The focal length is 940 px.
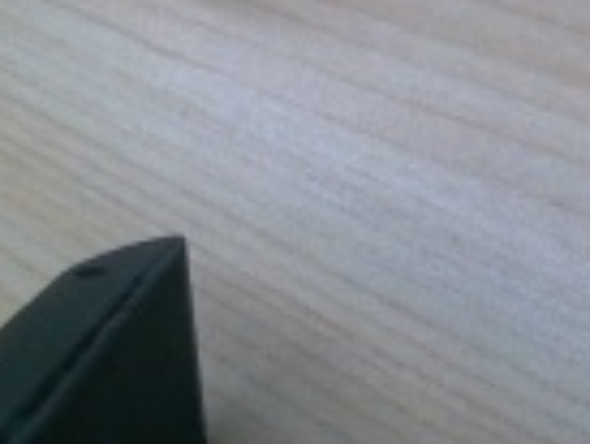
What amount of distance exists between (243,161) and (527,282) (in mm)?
40

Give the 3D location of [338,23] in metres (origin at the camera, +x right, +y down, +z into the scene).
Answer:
(0.006, -0.028, 0.133)

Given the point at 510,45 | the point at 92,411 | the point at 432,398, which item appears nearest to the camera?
the point at 92,411

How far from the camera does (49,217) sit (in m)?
0.124

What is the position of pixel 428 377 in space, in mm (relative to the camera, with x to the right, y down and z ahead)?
(15, 18, 106)

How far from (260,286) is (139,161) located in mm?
25

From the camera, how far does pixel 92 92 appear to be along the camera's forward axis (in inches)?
5.24

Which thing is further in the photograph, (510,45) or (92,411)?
(510,45)

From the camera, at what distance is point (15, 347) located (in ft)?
0.242

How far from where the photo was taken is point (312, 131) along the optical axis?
12.5 centimetres

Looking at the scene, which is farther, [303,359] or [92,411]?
[303,359]

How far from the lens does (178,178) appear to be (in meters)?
0.124

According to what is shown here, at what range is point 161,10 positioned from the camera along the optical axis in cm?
13.9

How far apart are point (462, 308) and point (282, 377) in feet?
0.073

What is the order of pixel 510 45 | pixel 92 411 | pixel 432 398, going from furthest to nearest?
pixel 510 45
pixel 432 398
pixel 92 411

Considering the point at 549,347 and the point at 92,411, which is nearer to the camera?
the point at 92,411

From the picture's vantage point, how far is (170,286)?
87 mm

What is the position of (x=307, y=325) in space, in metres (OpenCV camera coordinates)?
(0.002, 0.012, 0.111)

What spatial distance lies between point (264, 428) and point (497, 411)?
26mm

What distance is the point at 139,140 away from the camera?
0.420 ft

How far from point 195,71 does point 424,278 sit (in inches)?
1.75

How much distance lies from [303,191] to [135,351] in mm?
45

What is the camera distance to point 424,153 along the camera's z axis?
120 millimetres
